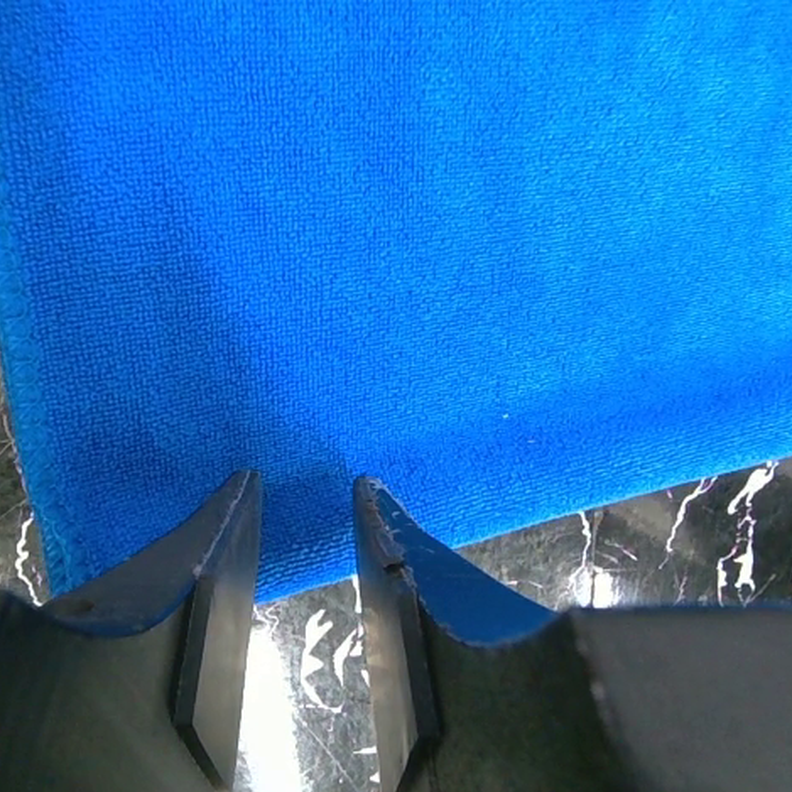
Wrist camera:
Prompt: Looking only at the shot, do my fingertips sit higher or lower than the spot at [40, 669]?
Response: higher

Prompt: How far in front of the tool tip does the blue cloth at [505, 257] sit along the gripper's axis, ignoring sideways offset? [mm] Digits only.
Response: 55

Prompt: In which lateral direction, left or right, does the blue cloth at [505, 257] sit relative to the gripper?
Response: right

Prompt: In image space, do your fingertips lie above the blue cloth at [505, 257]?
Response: no

